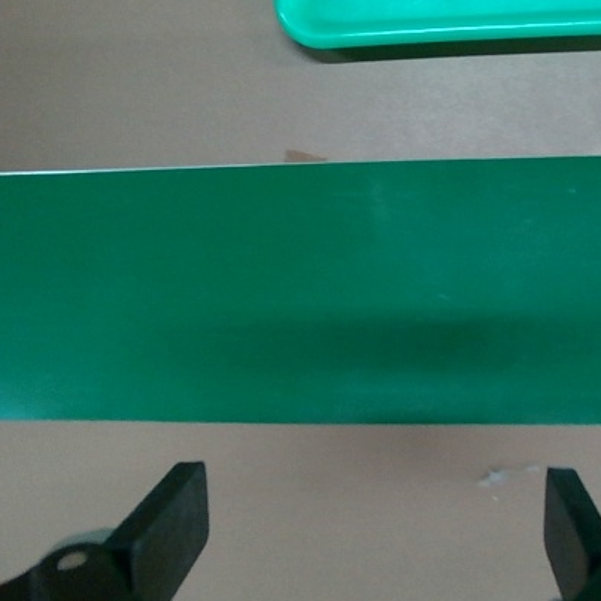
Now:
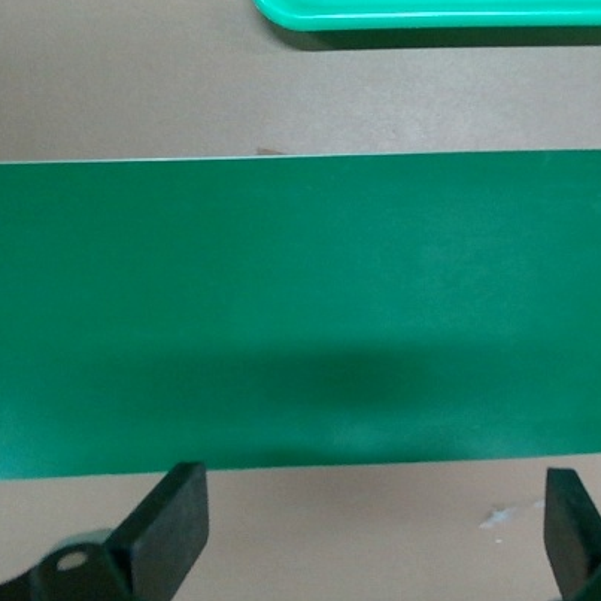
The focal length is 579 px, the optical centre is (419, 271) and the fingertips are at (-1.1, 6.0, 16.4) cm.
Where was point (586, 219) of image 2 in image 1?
[564, 219]
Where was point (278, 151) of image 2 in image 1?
[304, 153]
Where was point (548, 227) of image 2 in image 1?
[530, 225]
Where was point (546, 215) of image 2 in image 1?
[528, 215]
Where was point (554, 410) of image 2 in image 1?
[533, 385]
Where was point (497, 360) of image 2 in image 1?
[486, 339]
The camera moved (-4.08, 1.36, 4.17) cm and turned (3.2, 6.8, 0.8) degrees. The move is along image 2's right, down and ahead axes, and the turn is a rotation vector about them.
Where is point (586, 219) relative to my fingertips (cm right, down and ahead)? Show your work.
Match in image 1: (564, 219)
Lens distortion: small
Corrected for the turn = (564, 219) rotated by (-3.2, -6.8, -0.8) degrees = (492, 251)
Shift in x = 492 - 586 = -94 px
Pixels from centre = 492 - 419 = 73 px
Depth = (focal length * move right - pixels from centre * move ahead) / shift = (579 * (-4.08) - 73 * 4.17) / (-94) = (-2362.32 - 304.41) / (-94) = -2666.73 / (-94) = 28.4 cm
Right of the camera = (x - centre x) * depth / focal length = (586 - 419) * 28.4 / 579 = 8.2 cm
Down from the camera = (y - centre y) * depth / focal length = (219 - 271) * 28.4 / 579 = -2.6 cm
Offset = (right, down, depth) - fingertips = (8.2, -2.6, 28.4) - (-1.1, 6.0, 16.4) = (9.3, -8.6, 12.0) cm
Between the fingers? no
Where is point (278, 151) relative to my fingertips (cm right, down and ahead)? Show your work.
Match in image 1: (304, 153)
Lens distortion: small
Corrected for the turn = (304, 153) rotated by (-3.2, -6.8, -0.8) degrees = (231, 185)
Shift in x = 231 - 278 = -47 px
Pixels from centre = 231 - 419 = -188 px
Depth = (focal length * move right - pixels from centre * move ahead) / shift = (579 * (-4.08) - (-188) * 4.17) / (-47) = (-2362.32 - (-783.96)) / (-47) = -1578.36 / (-47) = 33.6 cm
Right of the camera = (x - centre x) * depth / focal length = (278 - 419) * 33.6 / 579 = -8.2 cm
Down from the camera = (y - centre y) * depth / focal length = (151 - 271) * 33.6 / 579 = -7.0 cm
Offset = (right, down, depth) - fingertips = (-8.2, -7.0, 33.6) - (-1.1, 6.0, 16.4) = (-7.1, -13.0, 17.2) cm
Between the fingers? no
